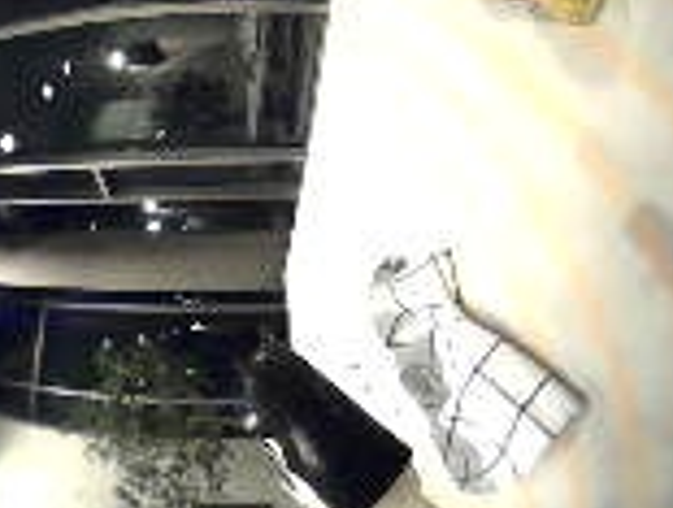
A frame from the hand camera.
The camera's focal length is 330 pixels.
Operator: Measured from the camera, is the point at [258, 475] farther than the point at [432, 319]? (Y/N)
Robot: Y
Operator: How far from the camera would you say the point at [227, 19] is (meters)?
Robot: 2.36 metres
Operator: Check if the point at [201, 184] is closer to camera than the point at [119, 405]. (Y/N)
Robot: N
